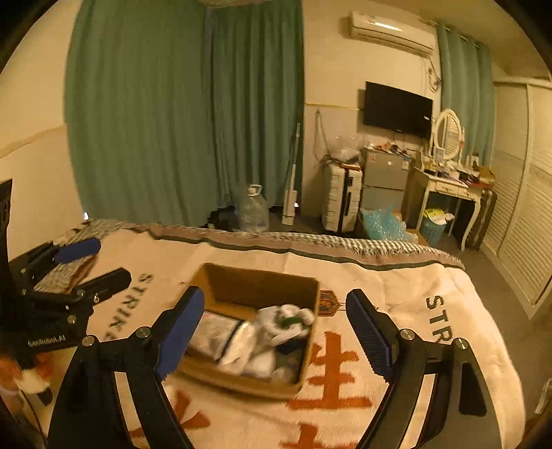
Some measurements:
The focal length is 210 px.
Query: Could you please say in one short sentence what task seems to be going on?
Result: The gripper seems to be reaching towards a box of items on a bed, perhaps to pick something up or put something in.
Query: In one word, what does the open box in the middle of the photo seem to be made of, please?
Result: Cardboard
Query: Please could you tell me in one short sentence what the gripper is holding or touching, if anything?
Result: The gripper doesn't appear to be holding anything between its open jaws.
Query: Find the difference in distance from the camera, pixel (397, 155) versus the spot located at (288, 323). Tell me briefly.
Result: Depth difference is 46.4 inches.
